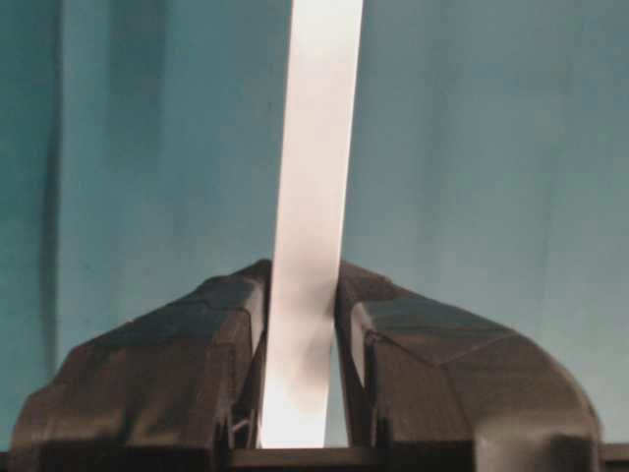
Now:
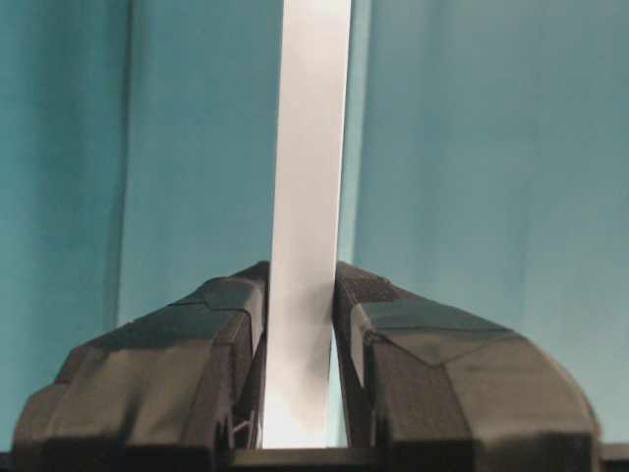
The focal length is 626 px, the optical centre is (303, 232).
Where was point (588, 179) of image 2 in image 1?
[627, 137]
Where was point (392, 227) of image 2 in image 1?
[388, 192]
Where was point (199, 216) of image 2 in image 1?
[151, 176]
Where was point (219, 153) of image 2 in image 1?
[177, 98]
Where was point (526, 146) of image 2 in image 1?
[554, 94]
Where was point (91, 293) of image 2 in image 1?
[21, 268]
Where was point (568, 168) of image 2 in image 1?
[604, 123]
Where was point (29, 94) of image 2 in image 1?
out of view
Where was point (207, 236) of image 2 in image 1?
[162, 200]
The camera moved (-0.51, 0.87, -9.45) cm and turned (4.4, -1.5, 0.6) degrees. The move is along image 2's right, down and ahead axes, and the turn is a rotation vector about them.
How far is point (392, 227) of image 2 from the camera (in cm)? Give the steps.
Same point in image 1: (388, 192)
Lens distortion: small
Without the rotation = (388, 192) rotated by (-4.4, 1.5, -0.6) degrees = (404, 239)
Disparity in x = 404 − 392 = 12 px
Pixels from centre = 404 − 303 = 101 px
Depth = (focal length × move right − pixels from centre × move ahead) / disparity = (626 × (-0.51) − 101 × (-9.45)) / 12 = (-319.26 − (-954.45)) / 12 = 635.19 / 12 = 52.9 cm
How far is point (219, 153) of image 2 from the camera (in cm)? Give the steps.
Same point in image 1: (177, 98)
Lens distortion: small
Without the rotation = (177, 98) rotated by (-4.4, 1.5, -0.6) degrees = (194, 149)
Disparity in x = 194 − 219 = -25 px
Pixels from centre = 194 − 303 = -109 px
Depth = (focal length × move right − pixels from centre × move ahead) / disparity = (626 × (-0.51) − (-109) × (-9.45)) / (-25) = (-319.26 − 1030.05) / (-25) = -1349.31 / (-25) = 54.0 cm
